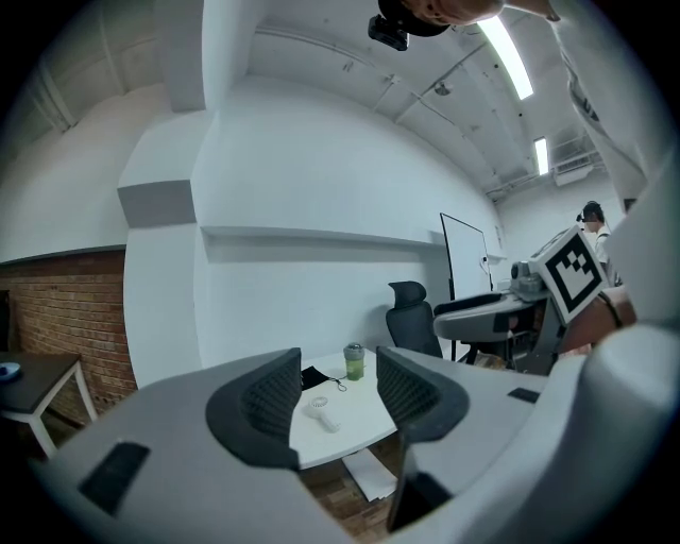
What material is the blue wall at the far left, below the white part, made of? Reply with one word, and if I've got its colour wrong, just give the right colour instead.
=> Brown
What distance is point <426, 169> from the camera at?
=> 62.0 inches
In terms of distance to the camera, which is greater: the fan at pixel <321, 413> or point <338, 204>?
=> point <338, 204>
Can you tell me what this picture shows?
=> A fisheye view past a gripper's two dark jaws shows a white table holding a few small items, in a white-walled room with an office chair, a whiteboard and people off to the right.
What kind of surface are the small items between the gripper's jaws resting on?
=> A white tabletop
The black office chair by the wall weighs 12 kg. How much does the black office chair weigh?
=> 12 kg
